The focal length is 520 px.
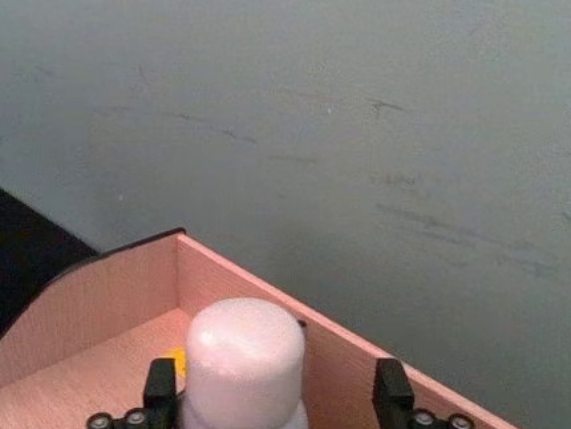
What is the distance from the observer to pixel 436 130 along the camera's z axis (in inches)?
11.06

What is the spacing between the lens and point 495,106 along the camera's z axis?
10.13 inches

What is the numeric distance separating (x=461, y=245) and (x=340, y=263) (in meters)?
0.086

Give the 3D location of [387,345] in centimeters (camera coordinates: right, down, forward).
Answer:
(6.6, 8.6, 34.8)

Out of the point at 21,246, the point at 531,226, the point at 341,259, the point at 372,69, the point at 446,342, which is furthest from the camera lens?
the point at 21,246

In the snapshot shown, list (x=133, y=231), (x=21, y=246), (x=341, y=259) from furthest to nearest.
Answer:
(x=21, y=246)
(x=133, y=231)
(x=341, y=259)

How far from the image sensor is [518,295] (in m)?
0.280

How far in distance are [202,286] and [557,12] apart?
228mm

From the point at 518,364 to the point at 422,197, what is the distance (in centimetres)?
10.4

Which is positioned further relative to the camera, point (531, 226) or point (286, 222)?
point (286, 222)

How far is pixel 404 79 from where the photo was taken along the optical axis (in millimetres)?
283

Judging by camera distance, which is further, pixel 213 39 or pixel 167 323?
pixel 213 39

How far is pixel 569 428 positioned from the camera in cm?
28.4

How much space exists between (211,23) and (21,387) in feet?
0.849

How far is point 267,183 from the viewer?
0.373m

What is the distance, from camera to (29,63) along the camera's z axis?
549 mm

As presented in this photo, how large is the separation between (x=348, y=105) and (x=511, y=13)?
10.0cm

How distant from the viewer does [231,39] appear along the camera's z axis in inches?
13.90

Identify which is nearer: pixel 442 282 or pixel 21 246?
pixel 442 282

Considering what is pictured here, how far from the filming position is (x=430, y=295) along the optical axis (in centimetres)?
31.4

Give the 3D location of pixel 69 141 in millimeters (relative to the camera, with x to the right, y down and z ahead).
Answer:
(-231, -78, 545)

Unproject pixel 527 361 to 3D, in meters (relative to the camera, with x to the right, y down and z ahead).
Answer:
(0.130, 0.079, 0.288)
